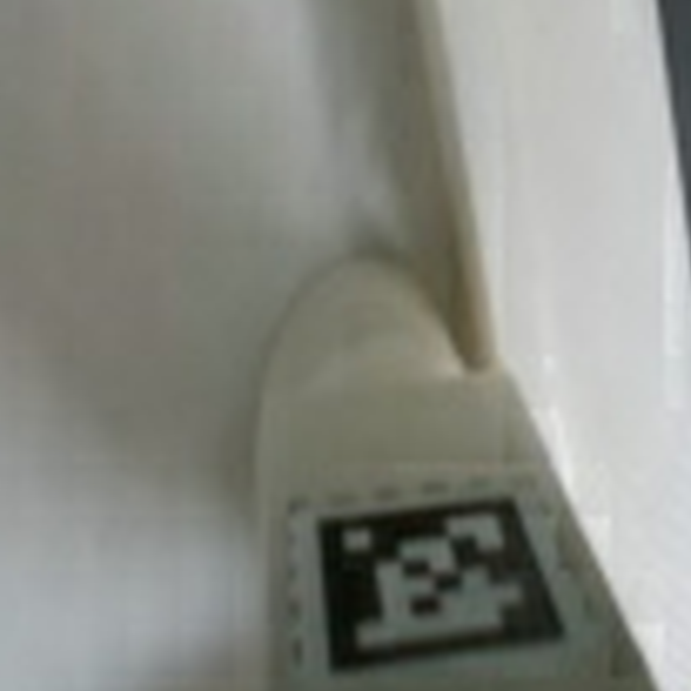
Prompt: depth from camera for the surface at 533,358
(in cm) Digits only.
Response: 13.8

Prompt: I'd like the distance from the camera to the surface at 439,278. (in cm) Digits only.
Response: 16.2

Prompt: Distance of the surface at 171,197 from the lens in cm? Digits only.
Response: 15.7

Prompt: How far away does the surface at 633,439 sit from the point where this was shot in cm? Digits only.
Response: 14.0

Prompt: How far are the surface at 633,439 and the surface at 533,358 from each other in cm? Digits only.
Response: 1.6

